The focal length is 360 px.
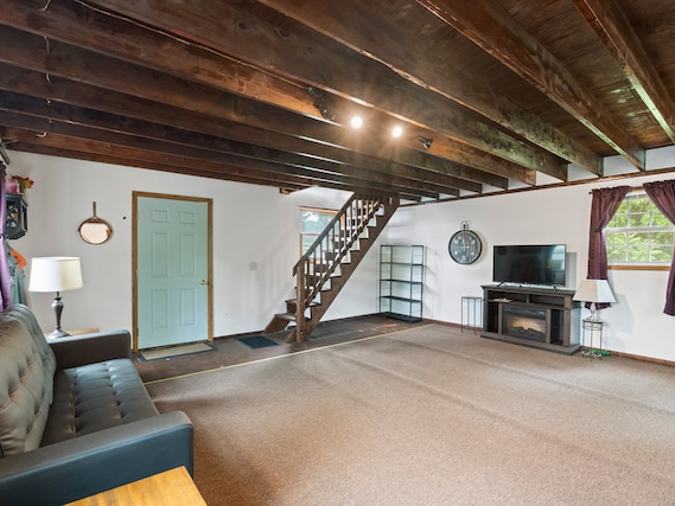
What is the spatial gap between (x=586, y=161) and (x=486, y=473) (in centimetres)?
382

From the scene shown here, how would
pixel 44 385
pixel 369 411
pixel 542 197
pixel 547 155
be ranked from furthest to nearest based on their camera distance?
pixel 542 197 → pixel 547 155 → pixel 369 411 → pixel 44 385

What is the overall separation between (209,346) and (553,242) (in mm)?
5143

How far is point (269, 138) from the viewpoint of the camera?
3.34 metres

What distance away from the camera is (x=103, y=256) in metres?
4.44

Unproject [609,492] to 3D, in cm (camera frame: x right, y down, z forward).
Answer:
(153, 135, 208)

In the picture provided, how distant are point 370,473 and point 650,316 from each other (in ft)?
14.1

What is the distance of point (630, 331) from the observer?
4647mm

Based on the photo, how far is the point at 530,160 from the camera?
416cm

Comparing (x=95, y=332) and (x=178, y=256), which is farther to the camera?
(x=178, y=256)

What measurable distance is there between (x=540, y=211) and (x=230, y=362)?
4.85 metres

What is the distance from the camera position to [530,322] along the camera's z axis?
5.32m

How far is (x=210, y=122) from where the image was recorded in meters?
2.99

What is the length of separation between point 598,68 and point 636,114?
127 centimetres

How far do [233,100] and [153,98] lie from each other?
57 centimetres

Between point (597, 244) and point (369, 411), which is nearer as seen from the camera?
point (369, 411)

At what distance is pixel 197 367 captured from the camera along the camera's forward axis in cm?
410

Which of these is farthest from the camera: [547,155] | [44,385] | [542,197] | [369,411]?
[542,197]

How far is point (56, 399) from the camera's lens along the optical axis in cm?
215

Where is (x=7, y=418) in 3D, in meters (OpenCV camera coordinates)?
(-1.26, 0.63, 1.35)

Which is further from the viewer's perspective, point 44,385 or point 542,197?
point 542,197

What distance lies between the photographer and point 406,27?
6.63 feet

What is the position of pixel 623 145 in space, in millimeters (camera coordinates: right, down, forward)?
(2869, -1085, 3699)
